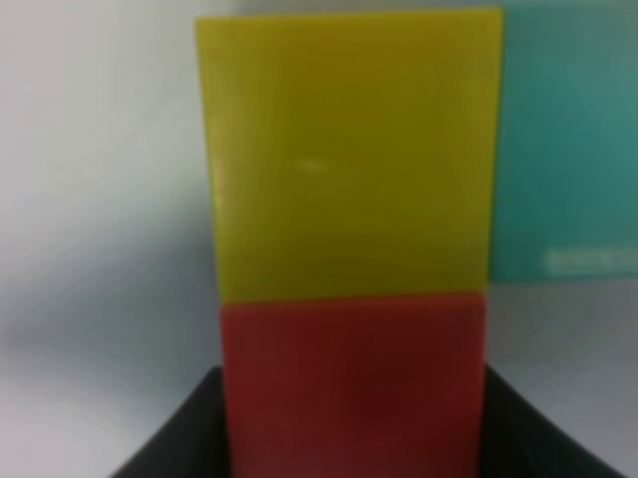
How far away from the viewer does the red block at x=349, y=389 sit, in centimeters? About 9.7 cm.
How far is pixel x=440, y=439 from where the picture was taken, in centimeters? Pixel x=440, y=439 sits about 10.1 cm away.
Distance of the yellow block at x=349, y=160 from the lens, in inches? Close to 3.5 in.
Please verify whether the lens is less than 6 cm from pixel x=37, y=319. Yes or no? no
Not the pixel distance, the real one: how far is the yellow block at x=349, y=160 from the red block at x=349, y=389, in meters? About 0.037 m, straight-line.
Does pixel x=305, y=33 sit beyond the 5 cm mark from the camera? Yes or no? yes
